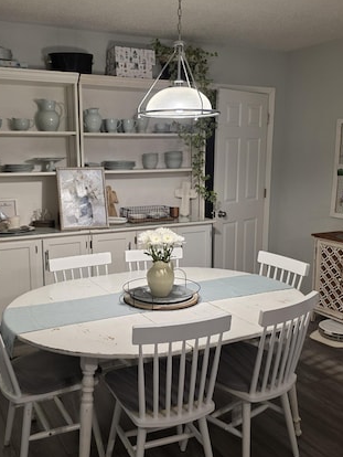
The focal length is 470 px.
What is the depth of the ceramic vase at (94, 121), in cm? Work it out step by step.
Endpoints: (92, 107), (92, 132)
Real size ≈ 19.9 cm
Size in pixels = 132 - 107 = 25 px
Distance = focal length × real size / size in pixels = 470 × 19.9 / 25 = 374.1 cm
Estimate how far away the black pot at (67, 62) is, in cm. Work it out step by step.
Endpoints: (47, 61), (93, 63)
Real size ≈ 34.7 cm
Size in pixels = √((93 - 47)² + (63 - 61)²) = 46 px
Distance = focal length × real size / size in pixels = 470 × 34.7 / 46 = 354.5 cm
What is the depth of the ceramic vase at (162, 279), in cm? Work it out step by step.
Endpoints: (160, 260), (160, 297)
Real size ≈ 19.0 cm
Size in pixels = 297 - 260 = 37 px
Distance = focal length × real size / size in pixels = 470 × 19.0 / 37 = 241.4 cm
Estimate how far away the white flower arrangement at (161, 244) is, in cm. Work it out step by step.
Endpoints: (137, 242), (184, 242)
Real size ≈ 24.2 cm
Size in pixels = 184 - 137 = 47 px
Distance = focal length × real size / size in pixels = 470 × 24.2 / 47 = 242.0 cm
